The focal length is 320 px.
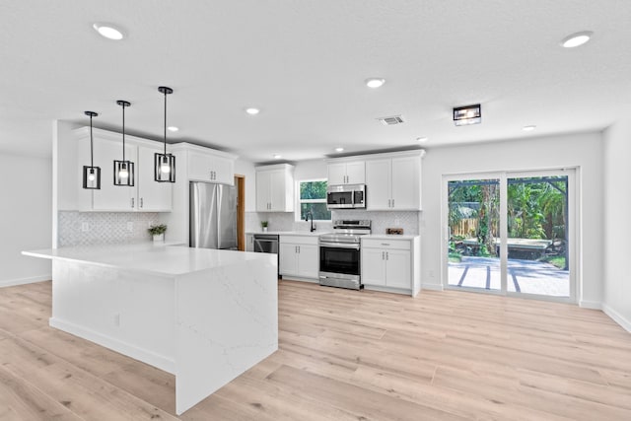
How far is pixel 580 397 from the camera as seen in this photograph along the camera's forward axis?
7.30ft

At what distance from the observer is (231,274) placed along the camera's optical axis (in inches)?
100

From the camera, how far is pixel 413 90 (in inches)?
113

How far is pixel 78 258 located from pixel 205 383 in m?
1.55

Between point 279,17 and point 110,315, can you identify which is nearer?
point 279,17

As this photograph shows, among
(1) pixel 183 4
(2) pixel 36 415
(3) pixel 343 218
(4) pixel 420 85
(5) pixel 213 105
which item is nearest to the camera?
(1) pixel 183 4

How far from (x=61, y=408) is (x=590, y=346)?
14.5ft

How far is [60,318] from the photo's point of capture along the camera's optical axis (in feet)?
11.5

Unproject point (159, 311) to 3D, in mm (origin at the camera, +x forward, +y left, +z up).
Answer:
(2574, 1255, -808)

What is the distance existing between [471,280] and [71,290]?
5.45 m

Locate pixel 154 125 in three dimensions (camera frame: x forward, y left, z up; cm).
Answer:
(403, 203, 107)

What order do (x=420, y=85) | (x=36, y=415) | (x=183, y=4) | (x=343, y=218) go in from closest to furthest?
(x=183, y=4) → (x=36, y=415) → (x=420, y=85) → (x=343, y=218)

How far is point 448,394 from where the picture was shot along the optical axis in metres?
2.26

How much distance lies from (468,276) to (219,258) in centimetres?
423

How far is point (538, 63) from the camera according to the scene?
2.33 meters

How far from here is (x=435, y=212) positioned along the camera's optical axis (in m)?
5.35

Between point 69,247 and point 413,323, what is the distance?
156 inches

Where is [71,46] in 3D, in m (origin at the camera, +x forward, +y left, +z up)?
(2.11, 1.60, 1.08)

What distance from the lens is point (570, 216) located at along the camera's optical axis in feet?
14.9

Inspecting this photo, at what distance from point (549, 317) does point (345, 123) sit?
346cm

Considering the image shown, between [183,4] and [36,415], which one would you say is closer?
[183,4]

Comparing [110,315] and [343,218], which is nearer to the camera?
[110,315]

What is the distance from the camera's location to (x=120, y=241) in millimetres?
4676
